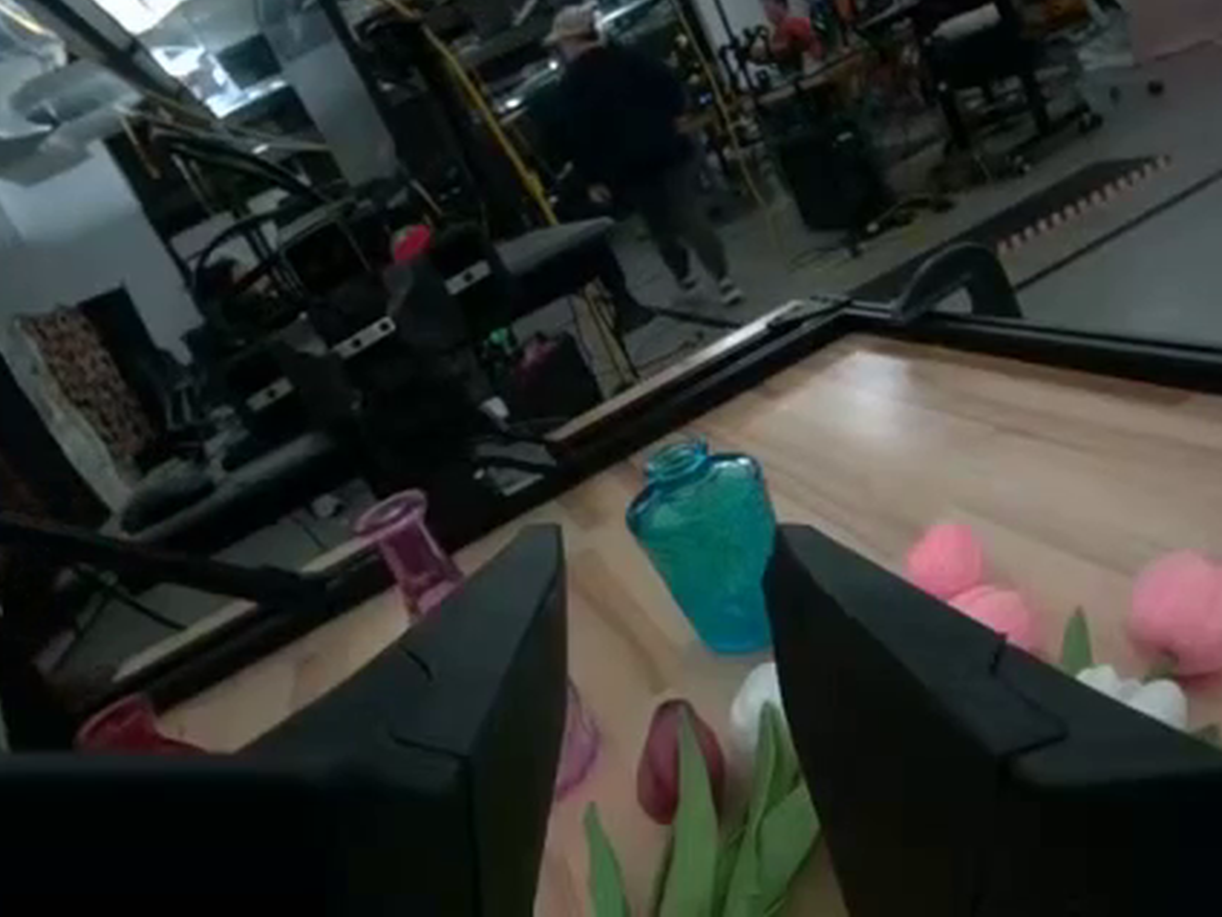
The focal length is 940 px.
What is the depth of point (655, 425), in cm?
77.5
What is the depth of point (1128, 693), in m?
0.26
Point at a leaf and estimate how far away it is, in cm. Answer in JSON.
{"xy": [609, 875], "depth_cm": 34.2}
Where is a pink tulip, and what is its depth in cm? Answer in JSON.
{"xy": [1197, 595], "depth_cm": 31.1}
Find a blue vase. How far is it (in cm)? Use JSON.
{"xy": [704, 523], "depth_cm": 42.1}
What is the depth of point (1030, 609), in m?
0.38
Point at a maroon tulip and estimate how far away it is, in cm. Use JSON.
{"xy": [658, 768], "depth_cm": 35.5}
